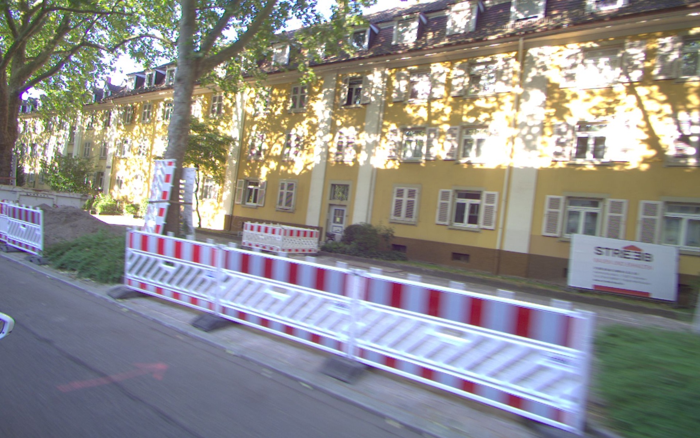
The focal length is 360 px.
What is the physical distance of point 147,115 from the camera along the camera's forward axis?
100ft

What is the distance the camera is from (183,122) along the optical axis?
9075 mm

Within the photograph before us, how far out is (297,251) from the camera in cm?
1482

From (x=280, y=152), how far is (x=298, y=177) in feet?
7.13

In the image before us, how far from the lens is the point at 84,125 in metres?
37.4

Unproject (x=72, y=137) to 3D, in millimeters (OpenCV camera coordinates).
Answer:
(-30177, -9457, 38818)

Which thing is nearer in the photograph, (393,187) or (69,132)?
(393,187)

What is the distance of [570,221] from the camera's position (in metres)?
14.6

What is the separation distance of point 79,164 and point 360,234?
1437 inches

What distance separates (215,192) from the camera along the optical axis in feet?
82.8

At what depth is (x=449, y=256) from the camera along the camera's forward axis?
1653 cm

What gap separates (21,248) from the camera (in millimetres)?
8290

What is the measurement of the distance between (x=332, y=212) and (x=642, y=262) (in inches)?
540

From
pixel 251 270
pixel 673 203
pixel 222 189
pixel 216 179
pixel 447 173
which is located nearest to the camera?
pixel 251 270

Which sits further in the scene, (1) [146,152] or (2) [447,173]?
(1) [146,152]

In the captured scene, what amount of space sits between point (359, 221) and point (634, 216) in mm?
11493

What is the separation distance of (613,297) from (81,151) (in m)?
45.9

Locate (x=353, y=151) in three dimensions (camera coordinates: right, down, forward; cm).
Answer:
(8, -402, 1953)

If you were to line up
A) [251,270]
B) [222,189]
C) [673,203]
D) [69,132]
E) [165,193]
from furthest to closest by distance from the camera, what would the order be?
[69,132] > [222,189] > [673,203] > [165,193] > [251,270]

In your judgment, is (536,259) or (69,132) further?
(69,132)

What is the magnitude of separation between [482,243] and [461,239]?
0.97 m

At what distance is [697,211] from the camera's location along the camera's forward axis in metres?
12.7

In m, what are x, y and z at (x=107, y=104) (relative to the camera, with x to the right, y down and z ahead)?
(-22.63, -11.07, 33.35)
